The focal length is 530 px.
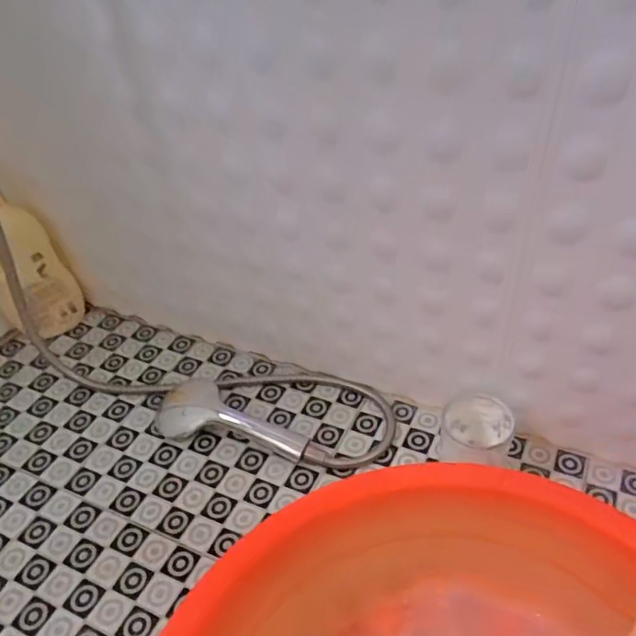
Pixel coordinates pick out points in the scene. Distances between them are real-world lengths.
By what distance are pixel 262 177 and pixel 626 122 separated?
34.5 centimetres

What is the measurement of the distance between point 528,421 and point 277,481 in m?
0.31

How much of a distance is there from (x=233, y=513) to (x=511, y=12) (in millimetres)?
538

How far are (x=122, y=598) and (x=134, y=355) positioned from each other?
371mm

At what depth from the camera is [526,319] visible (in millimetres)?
531

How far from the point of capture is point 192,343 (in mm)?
818

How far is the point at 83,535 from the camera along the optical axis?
0.60m

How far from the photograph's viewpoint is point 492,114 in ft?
1.42

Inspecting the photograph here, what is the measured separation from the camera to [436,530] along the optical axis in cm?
48.1

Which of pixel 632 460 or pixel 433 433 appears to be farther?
pixel 433 433

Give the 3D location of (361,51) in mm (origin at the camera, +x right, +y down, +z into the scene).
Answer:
(36, -208, 450)

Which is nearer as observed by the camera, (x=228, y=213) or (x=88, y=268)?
(x=228, y=213)

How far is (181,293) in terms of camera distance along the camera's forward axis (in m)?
0.77

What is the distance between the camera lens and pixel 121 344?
0.84 metres

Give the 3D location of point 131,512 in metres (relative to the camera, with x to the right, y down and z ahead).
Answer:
(-0.220, 0.232, 0.622)

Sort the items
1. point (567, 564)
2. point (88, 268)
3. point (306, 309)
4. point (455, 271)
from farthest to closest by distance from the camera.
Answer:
1. point (88, 268)
2. point (306, 309)
3. point (455, 271)
4. point (567, 564)

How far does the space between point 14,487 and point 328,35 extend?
0.62 metres

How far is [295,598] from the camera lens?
0.47 meters

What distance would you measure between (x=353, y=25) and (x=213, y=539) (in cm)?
51.4

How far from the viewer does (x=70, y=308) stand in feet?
2.82

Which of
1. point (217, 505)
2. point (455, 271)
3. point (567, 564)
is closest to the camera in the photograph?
point (567, 564)

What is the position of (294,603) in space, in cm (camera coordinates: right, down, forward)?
(-2.2, 26.5, 46.5)

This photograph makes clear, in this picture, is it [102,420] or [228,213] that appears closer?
[228,213]
